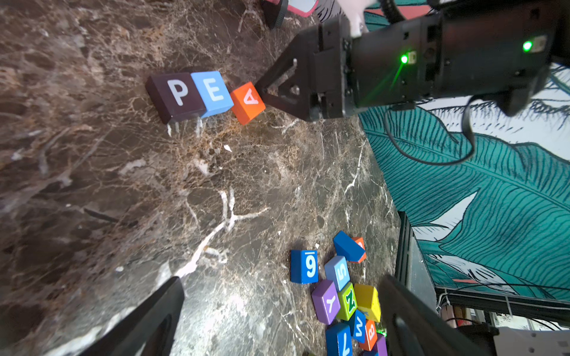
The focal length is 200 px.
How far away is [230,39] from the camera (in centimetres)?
21.3

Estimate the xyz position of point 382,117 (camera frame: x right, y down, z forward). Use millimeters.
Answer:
(246, -125, 478)

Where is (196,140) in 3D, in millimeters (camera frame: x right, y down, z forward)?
(-68, -25, 163)

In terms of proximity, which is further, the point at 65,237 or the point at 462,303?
the point at 462,303

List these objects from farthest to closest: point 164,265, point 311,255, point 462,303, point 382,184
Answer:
1. point 462,303
2. point 382,184
3. point 311,255
4. point 164,265

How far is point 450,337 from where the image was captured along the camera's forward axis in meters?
0.061

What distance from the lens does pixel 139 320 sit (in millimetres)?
67

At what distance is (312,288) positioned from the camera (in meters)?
0.225

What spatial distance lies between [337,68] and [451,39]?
0.065 m

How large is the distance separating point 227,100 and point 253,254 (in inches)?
5.14

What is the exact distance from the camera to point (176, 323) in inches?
3.52

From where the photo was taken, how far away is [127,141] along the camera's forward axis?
0.424 feet

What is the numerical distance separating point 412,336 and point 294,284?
0.462 ft

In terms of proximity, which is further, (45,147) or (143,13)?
(143,13)

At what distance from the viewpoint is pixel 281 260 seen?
0.662 ft

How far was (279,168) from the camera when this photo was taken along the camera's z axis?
0.749 ft

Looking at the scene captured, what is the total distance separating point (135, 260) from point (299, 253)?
0.459 feet
